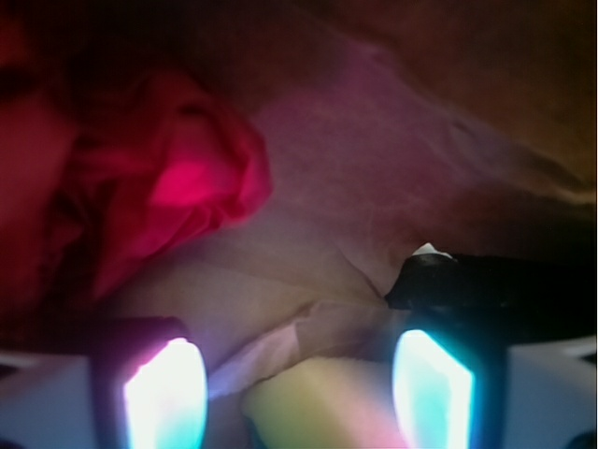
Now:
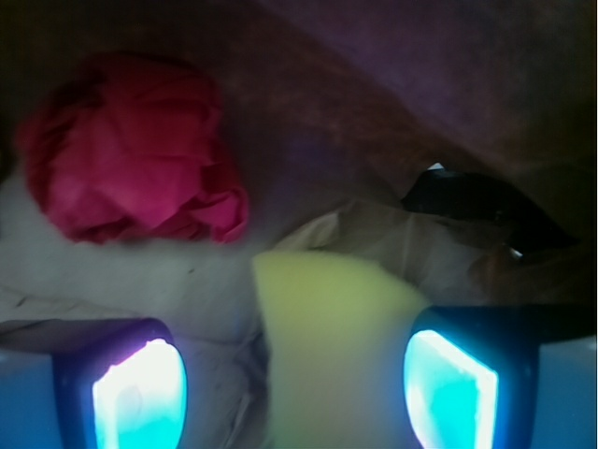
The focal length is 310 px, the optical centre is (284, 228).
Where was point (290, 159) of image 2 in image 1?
[238, 243]
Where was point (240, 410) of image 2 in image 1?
out of view
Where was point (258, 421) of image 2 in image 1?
out of view
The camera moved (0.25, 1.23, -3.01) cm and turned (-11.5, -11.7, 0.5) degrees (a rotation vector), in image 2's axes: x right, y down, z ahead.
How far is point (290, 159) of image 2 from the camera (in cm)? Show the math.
In image 1: (238, 243)
Lens distortion: small
Corrected for the turn = (238, 243) rotated by (11.5, 11.7, -0.5) degrees = (302, 180)
Shift in y = 180 - 159 = 21 px
Pixels from centre = 180 - 228 = -48 px
Depth = (focal length × move down - pixels from centre × move ahead) / shift = (310 × 1.23 - (-48) × (-3.01)) / 21 = (381.3 - 144.48) / 21 = 236.82 / 21 = 11.3 cm
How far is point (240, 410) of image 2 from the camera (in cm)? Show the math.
In image 1: out of view, so can't triangulate
Depth by eye ≈ 10.5 cm
